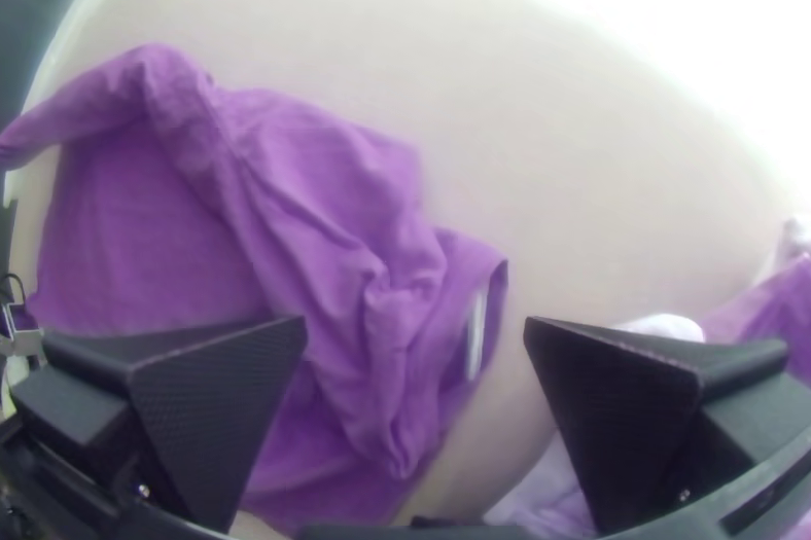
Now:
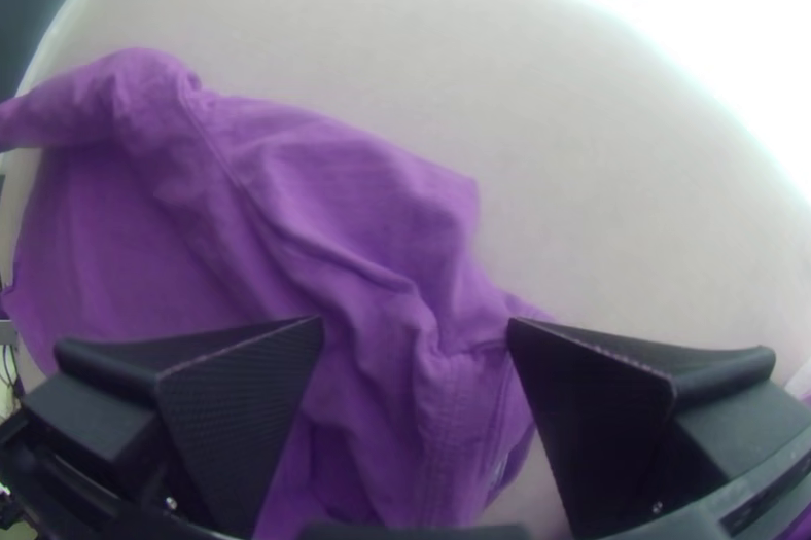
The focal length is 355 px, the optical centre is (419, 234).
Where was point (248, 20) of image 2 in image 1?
[237, 28]
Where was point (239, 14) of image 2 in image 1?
[229, 24]
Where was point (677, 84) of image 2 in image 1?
[593, 28]
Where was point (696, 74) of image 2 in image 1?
[612, 18]
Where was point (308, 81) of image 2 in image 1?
[291, 69]
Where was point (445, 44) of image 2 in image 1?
[394, 26]
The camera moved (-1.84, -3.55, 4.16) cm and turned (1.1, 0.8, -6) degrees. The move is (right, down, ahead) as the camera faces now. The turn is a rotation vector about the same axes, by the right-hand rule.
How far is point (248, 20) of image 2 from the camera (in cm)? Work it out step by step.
In image 1: (237, 28)
Lens distortion: too large to triangulate
Depth by eye: about 19.1 cm
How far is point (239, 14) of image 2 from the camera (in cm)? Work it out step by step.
In image 1: (229, 24)
Lens distortion: too large to triangulate
Depth by eye: about 19.3 cm
